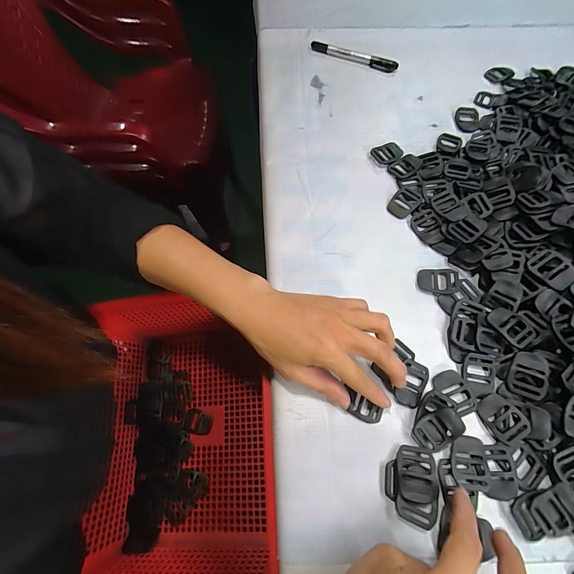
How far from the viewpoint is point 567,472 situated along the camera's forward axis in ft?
0.810

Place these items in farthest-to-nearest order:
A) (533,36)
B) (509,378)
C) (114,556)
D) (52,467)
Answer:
(533,36) → (114,556) → (509,378) → (52,467)

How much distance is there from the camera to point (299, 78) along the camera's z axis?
17.62 inches

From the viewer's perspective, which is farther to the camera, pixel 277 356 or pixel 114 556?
pixel 114 556

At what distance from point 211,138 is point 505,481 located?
1.287m

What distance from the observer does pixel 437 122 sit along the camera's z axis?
412 mm

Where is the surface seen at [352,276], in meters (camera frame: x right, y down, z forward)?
(0.069, -0.011, 0.322)

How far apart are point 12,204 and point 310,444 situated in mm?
282

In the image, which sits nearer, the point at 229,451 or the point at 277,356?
the point at 277,356

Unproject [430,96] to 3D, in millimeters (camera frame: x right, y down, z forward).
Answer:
(203, -268, 432)

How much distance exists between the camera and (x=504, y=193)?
335 millimetres

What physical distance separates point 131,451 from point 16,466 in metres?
0.244

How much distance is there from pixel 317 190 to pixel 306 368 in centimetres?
21.3

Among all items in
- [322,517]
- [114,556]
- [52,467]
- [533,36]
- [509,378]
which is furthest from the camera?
[533,36]

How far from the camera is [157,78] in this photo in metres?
0.912

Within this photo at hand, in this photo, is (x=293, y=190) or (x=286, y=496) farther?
(x=293, y=190)

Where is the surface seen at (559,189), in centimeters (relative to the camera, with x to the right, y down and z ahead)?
(28.9, -10.4, 32.5)

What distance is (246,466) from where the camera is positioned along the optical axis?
1.227 feet

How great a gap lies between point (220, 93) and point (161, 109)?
0.659 feet

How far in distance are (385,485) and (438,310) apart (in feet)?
0.540

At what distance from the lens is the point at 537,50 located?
0.531 meters

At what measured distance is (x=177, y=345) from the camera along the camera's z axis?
44.6 cm

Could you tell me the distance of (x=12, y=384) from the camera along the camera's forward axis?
17.2cm
